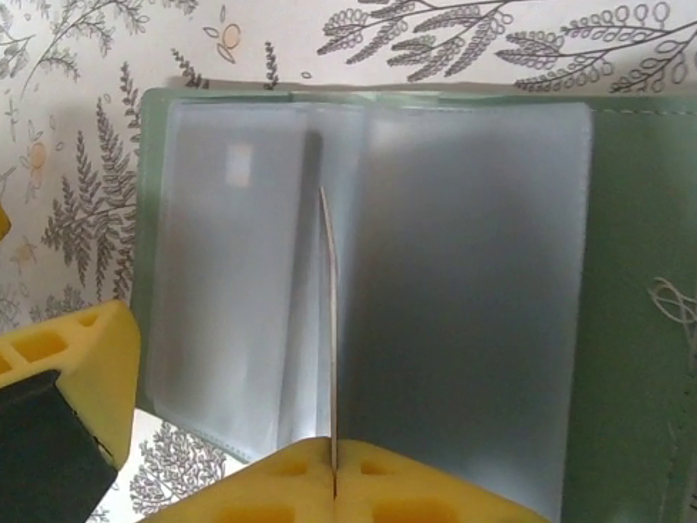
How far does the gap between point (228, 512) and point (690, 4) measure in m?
0.109

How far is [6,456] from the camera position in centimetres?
10.9

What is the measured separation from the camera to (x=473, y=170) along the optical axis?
0.114 m

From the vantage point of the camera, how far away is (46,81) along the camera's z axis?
23.0 centimetres

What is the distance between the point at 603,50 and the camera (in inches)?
4.11

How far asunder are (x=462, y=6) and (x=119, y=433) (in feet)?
0.417

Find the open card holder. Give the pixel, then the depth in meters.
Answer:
(643, 342), 0.101 meters

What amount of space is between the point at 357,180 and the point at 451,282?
0.033 m

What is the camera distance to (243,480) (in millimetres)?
76

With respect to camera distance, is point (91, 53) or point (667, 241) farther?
point (91, 53)

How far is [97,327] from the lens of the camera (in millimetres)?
135

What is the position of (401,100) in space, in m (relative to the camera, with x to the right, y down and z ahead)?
(0.012, -0.037, 0.127)

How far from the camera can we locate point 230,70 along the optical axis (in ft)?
0.535

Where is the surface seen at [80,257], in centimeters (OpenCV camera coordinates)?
(-10.6, -0.2, 21.6)

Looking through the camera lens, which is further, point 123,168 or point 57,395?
point 123,168

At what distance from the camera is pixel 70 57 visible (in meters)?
0.217

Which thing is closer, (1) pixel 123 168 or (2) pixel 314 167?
(2) pixel 314 167

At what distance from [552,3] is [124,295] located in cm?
16.3
